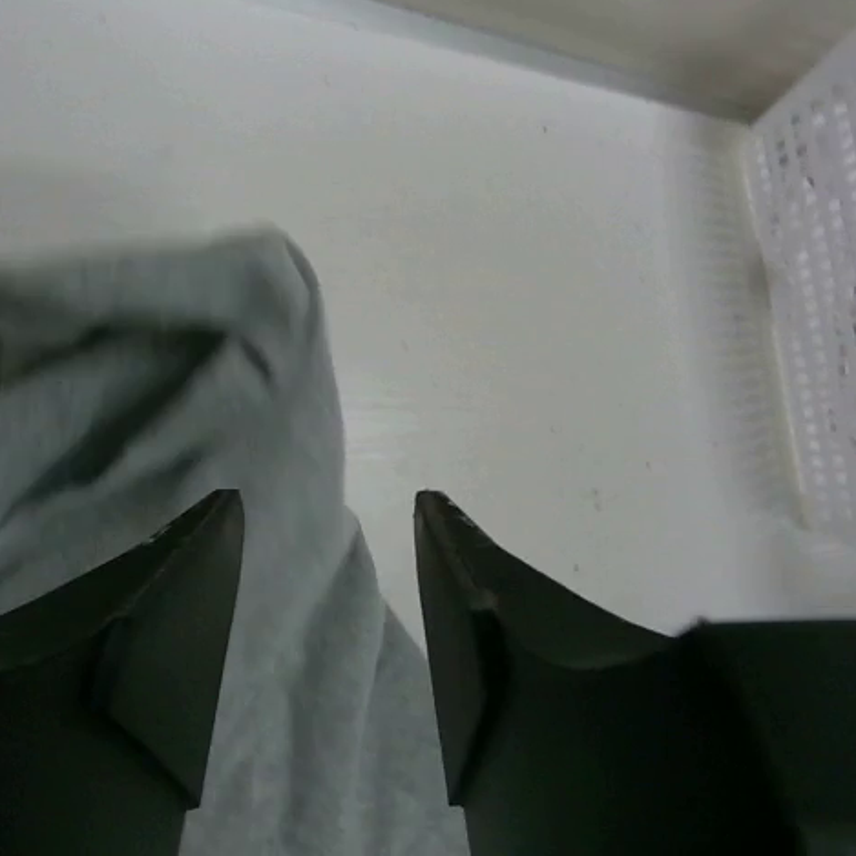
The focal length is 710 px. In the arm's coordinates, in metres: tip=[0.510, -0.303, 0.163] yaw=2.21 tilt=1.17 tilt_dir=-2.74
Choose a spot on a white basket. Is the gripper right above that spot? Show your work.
White basket: at (845, 157)
Where the gripper would land: (158, 546)
Error right in the picture ~ 0.361 m
Error up in the picture ~ 0.229 m
Picture right, in the arm's axes = (cos(yaw), sin(yaw)) = (cos(2.21), sin(2.21)) = (-0.597, 0.803)
Picture up, in the arm's axes = (-sin(yaw), cos(yaw)) = (-0.803, -0.597)
Move = error right * picture right + error up * picture up = 0.361 * (-0.597, 0.803) + 0.229 * (-0.803, -0.597) = (-0.399, 0.153) m
Target = tip + move = (0.510, -0.303) + (-0.399, 0.153) = (0.111, -0.150) m
Distance to move = sqrt((-0.399)**2 + 0.153**2) = 0.427 m
Lined up (within 0.02 m)? 0.427 >= 0.02, so no
